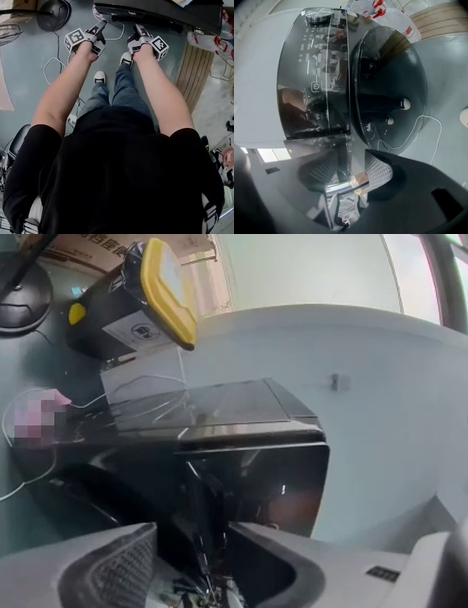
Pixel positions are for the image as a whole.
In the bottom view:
[request] Next: pixel (x=144, y=355) or pixel (x=193, y=352), which is closer to the camera?
[reply] pixel (x=144, y=355)
[request] So which is further, pixel (x=103, y=343) or the yellow-lidded box at (x=166, y=289)?
[reply] Pixel (x=103, y=343).
[request] Pixel (x=301, y=369) is how far from the camera?
[reply] Approximately 0.823 m.
[request] How far away does pixel (x=290, y=375) sit from the point where this was shot?
[reply] Pixel (x=290, y=375) sits about 0.837 m away.
[request] Is pixel (x=294, y=335) out past 2 m from the camera? True or false?
[reply] False.
